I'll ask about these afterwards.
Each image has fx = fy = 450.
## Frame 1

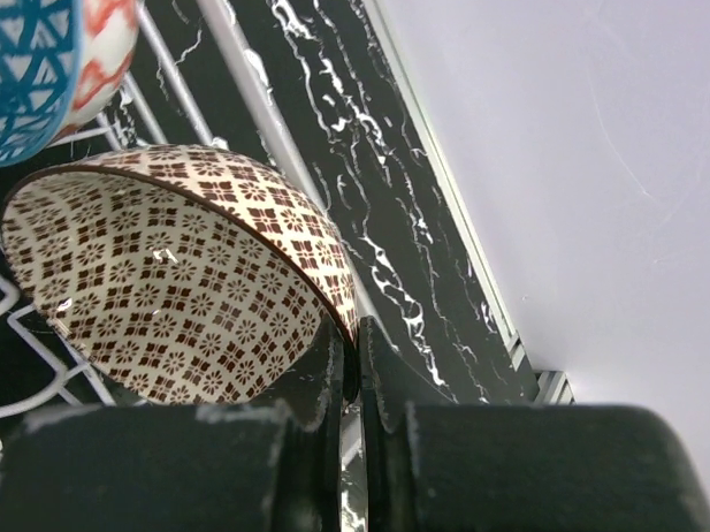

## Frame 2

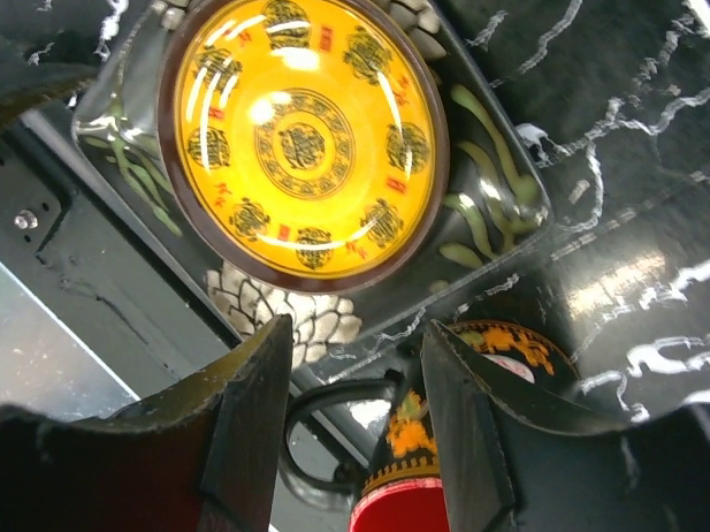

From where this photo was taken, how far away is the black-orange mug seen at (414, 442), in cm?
18.1
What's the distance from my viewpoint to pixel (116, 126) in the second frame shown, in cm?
24.5
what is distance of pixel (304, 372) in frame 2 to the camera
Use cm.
31.5
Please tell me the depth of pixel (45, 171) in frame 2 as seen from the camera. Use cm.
30.5
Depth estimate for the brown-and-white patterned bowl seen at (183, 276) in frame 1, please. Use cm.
18.4
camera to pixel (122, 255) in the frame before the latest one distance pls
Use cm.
17.5
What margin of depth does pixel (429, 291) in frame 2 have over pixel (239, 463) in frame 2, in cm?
14.4
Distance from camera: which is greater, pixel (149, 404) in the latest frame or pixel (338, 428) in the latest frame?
pixel (338, 428) in the latest frame
